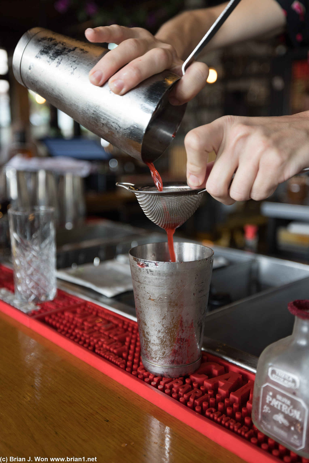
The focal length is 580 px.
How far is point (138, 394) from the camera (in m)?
0.521
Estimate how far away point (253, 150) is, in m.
0.475
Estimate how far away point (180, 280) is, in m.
0.496
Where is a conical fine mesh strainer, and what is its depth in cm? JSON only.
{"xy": [167, 202], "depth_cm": 56.5}
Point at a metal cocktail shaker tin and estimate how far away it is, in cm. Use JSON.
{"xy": [93, 102], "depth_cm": 56.6}
